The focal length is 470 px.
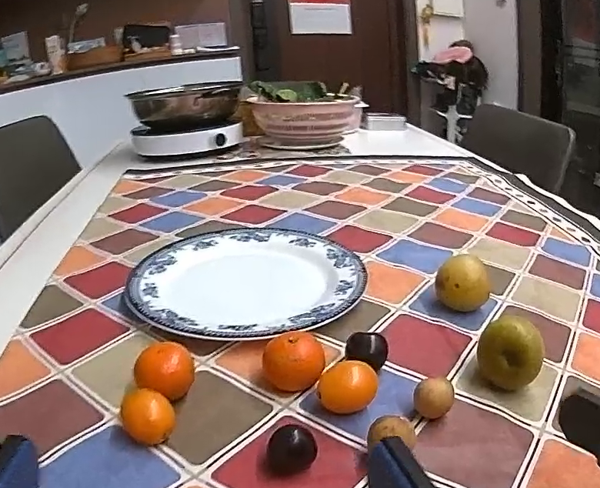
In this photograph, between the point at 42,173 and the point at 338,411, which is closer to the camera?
the point at 338,411

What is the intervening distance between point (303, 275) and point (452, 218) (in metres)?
0.27

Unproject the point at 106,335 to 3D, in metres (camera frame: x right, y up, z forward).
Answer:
(-0.157, -0.074, 0.357)

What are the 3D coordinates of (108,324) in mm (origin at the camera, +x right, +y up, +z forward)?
(-162, -67, 374)

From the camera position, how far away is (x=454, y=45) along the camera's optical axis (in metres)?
2.39

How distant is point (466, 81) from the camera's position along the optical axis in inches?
85.86

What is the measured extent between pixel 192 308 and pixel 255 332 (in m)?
0.08

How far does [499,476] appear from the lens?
229 millimetres

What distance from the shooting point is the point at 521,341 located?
0.929ft

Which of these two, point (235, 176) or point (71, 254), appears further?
point (235, 176)

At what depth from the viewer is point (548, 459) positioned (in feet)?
0.78

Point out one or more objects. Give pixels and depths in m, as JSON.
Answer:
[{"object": "white table", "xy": [24, 254], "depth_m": 0.523}]

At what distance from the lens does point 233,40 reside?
87.66 inches

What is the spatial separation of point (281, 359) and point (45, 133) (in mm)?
1045

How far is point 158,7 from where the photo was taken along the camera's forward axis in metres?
2.10

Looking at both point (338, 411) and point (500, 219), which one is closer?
point (338, 411)

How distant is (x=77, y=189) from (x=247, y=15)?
6.263 feet

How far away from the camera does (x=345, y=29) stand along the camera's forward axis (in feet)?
8.12
